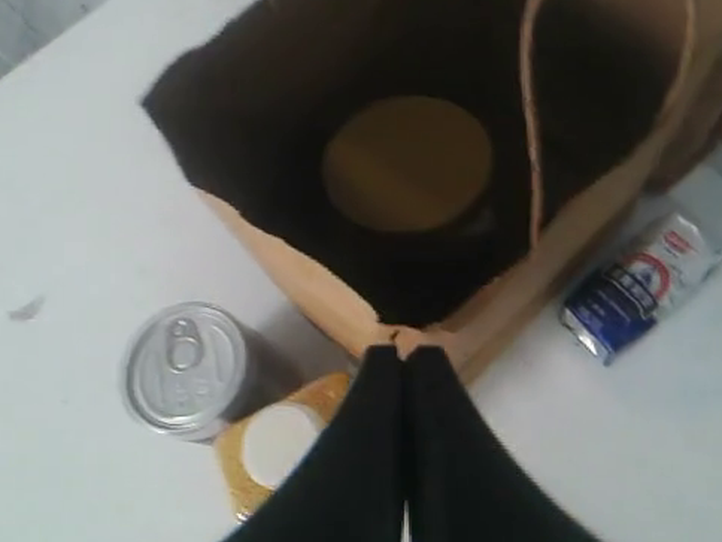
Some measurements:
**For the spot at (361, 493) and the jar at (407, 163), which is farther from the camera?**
the jar at (407, 163)

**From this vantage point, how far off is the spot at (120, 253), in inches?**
23.6 in

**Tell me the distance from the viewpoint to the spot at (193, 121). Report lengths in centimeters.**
33.0 cm

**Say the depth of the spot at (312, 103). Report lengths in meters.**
0.413 m

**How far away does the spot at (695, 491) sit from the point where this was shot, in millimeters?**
466 mm

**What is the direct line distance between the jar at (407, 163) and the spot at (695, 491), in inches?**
10.9 in

